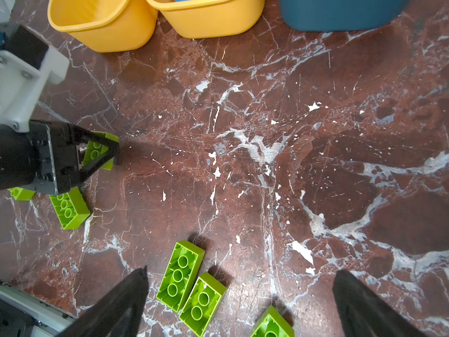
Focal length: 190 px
Operator: Can you confirm the jaws are lined up with the small green brick at column 187, row 255 to within 2 in?
Robot: no
Operator: Can you confirm the jaws are lined up with the lime green lego at column 204, row 298 to within 2 in?
Robot: no
Operator: how far away is the lime green lego at column 204, row 298 from the camera in this shot
Robot: 8.3 in
Operator: how far in front of the tool tip is the yellow tub at column 111, row 25, along the approach
Robot: 10.4 in
Operator: What's the planar correction from the current tool axis to the yellow tub at column 111, row 25?
Robot: 6.8 in to the left, 5.4 in up
Operator: How far does the arm still need to advance before the fingertips are even with the small green brick at column 187, row 255?
Robot: 3.8 in
